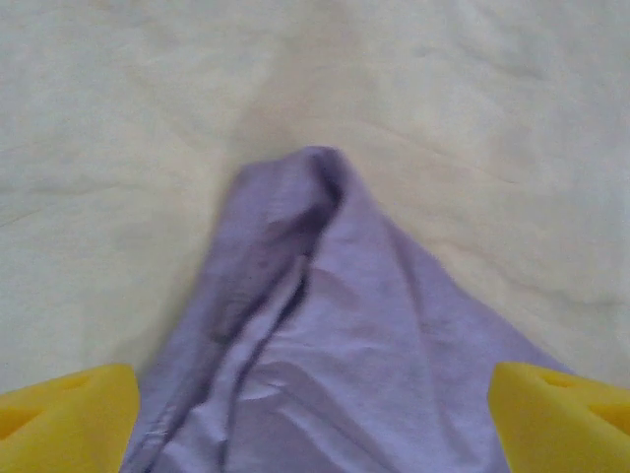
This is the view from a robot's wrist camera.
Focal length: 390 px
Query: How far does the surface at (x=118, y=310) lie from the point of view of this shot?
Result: approximately 14.9 centimeters
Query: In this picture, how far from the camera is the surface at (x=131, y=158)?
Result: approximately 15.1 centimeters
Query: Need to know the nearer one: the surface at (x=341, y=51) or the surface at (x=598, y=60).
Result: the surface at (x=341, y=51)
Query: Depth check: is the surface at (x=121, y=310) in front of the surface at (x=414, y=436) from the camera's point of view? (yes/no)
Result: yes
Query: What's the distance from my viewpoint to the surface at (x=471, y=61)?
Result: approximately 20.7 centimeters
